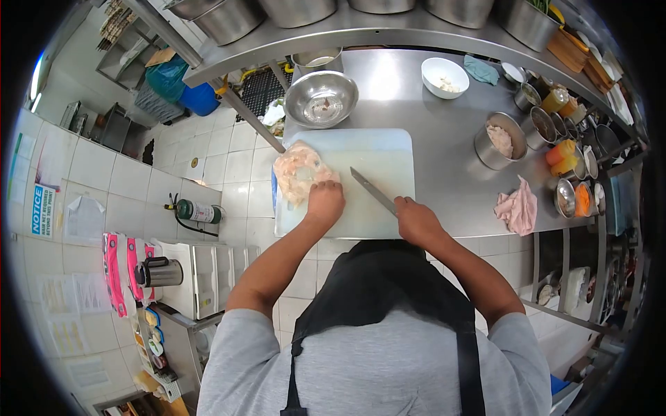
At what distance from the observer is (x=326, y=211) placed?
507mm

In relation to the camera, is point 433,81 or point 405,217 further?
point 433,81

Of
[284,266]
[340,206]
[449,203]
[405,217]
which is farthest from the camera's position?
[449,203]

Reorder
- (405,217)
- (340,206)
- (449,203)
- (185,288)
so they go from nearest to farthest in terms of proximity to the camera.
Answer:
(405,217) < (340,206) < (449,203) < (185,288)

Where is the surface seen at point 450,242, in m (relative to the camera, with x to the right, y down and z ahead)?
(0.251, 0.083, 0.393)

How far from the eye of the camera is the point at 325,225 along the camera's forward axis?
505 millimetres

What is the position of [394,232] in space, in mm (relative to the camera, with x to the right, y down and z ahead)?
(173, 82, 570)

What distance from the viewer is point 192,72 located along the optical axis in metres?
0.267

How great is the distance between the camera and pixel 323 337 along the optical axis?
0.221 meters

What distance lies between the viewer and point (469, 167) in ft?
1.910

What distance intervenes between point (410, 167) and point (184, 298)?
3.855 ft

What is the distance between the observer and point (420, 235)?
40.6 centimetres

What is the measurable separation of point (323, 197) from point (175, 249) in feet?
2.977

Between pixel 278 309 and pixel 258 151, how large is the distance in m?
1.285

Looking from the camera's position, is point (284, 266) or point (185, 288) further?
point (185, 288)

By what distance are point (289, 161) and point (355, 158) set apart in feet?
0.653

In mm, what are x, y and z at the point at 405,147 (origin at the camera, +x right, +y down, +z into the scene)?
(225, -169, 605)

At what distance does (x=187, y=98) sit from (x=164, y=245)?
1.615 metres

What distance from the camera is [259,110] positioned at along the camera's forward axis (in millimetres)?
1778

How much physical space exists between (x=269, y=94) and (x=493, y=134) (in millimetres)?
1889

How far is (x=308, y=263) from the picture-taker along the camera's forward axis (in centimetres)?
162.9

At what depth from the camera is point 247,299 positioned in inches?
12.59
